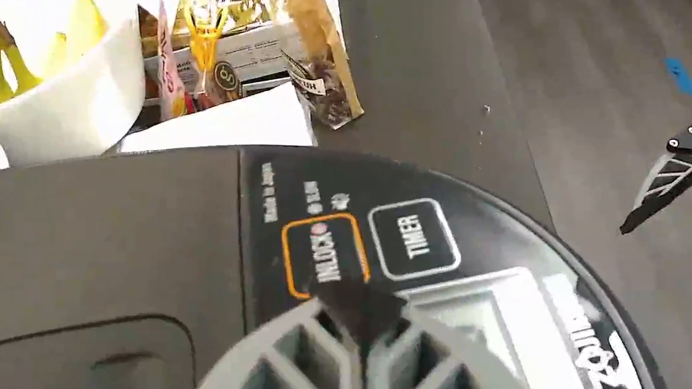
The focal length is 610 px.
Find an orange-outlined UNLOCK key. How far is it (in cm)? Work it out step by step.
Location: (321, 242)
Opposite edges: (285, 263), (364, 246)
Size in the image = √((364 - 285)² + (263 - 246)²) = 81 px
Physical size ≈ 1.9 cm
Depth = focal length · physical size / size in the image = 610 · 1.9 / 81 = 14.3 cm
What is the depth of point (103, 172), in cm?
17.0
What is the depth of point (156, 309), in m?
0.133
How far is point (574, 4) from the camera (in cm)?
233.5
